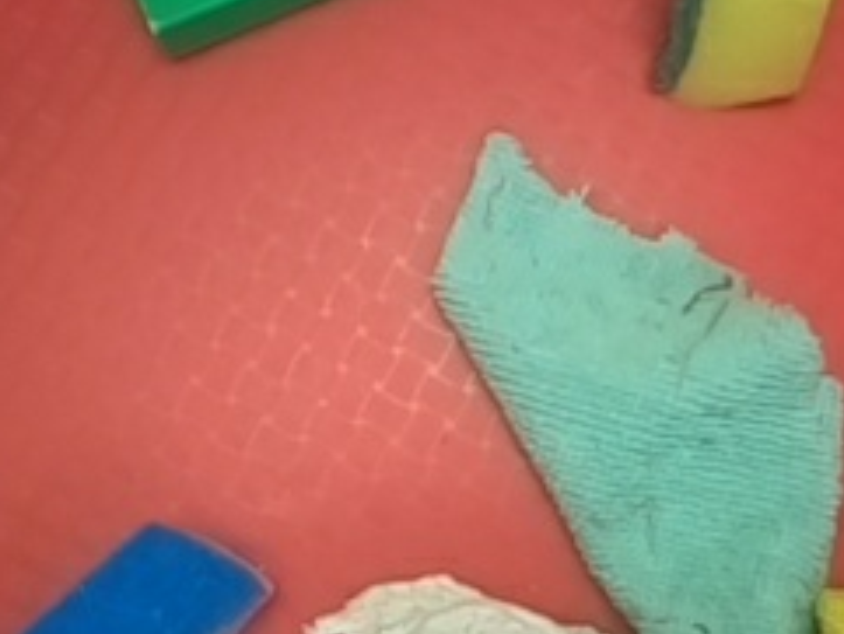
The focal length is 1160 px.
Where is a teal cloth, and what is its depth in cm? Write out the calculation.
Location: (677, 408)
Edge pixels: (565, 516), (824, 369)
Apparent size = √((824 - 565)² + (516 - 369)²) = 298 px
Real size ≈ 5.9 cm
Distance from the camera = focal length · real size / apparent size = 1160 · 5.9 / 298 = 23.0 cm
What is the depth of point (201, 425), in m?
0.229
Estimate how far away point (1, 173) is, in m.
0.227
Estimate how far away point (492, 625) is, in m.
0.208
